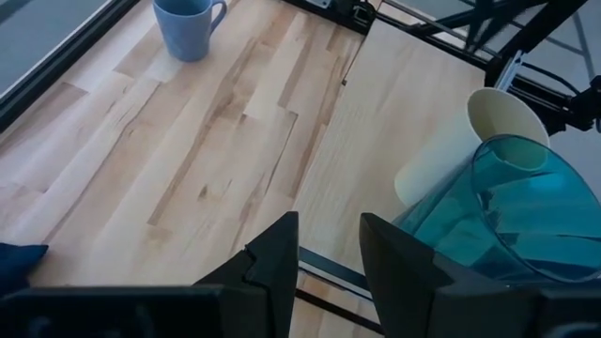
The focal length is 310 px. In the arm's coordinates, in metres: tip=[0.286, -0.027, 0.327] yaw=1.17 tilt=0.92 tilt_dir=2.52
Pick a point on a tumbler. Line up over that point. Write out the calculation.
Tumbler: pixel (526, 207)
Going straight down, the gripper lands at: (240, 315)
Offset right in the image ≈ 0.162 m
Offset up in the image ≈ 0.046 m
Image right, in the arm's axes = (cos(yaw), sin(yaw)) = (cos(1.17), sin(1.17)) = (0.390, 0.921)
Image up, in the arm's axes = (-sin(yaw), cos(yaw)) = (-0.921, 0.390)
Move = offset right × image right + offset up × image up = 0.162 × (0.390, 0.921) + 0.046 × (-0.921, 0.390) = (0.021, 0.167) m
New position = tip + move = (0.286, -0.027) + (0.021, 0.167) = (0.307, 0.140) m
Length of the move = √(0.021² + 0.167²) = 0.168 m
Lined up before moving (within 0.02 m)? 0.168 ≥ 0.02, so no
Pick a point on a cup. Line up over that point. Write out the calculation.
Cup: pixel (470, 141)
Going straight down, the gripper lands at: (240, 315)
Offset right in the image ≈ 0.136 m
Offset up in the image ≈ 0.099 m
Image right, in the arm's axes = (cos(yaw), sin(yaw)) = (cos(1.17), sin(1.17)) = (0.390, 0.921)
Image up, in the arm's axes = (-sin(yaw), cos(yaw)) = (-0.921, 0.390)
Move = offset right × image right + offset up × image up = 0.136 × (0.390, 0.921) + 0.099 × (-0.921, 0.390) = (-0.038, 0.164) m
New position = tip + move = (0.286, -0.027) + (-0.038, 0.164) = (0.248, 0.137) m
Length of the move = √((-0.038)² + 0.164²) = 0.168 m
Lined up before moving (within 0.02 m)? 0.168 ≥ 0.02, so no
